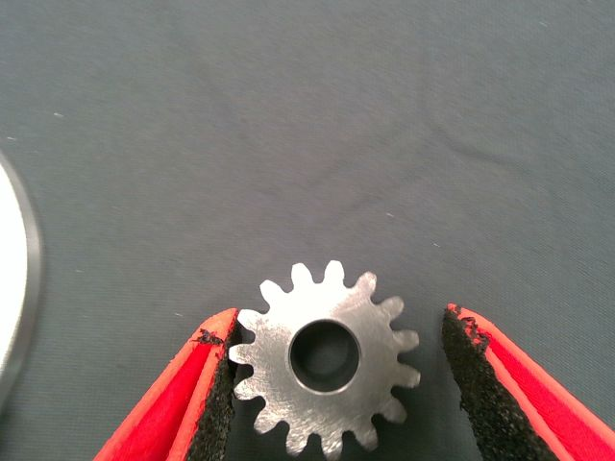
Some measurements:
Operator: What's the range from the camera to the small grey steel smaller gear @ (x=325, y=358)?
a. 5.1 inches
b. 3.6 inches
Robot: b
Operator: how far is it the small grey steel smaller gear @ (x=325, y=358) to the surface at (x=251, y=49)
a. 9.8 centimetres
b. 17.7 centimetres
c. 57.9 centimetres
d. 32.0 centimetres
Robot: a
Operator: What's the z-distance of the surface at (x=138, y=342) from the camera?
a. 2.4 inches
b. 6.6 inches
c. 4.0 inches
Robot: c
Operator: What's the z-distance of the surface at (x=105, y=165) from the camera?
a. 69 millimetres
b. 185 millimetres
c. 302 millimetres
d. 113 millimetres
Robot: d
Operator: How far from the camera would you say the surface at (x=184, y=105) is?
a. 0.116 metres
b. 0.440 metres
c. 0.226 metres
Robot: a
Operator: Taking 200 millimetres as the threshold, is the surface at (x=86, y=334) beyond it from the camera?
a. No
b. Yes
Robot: a
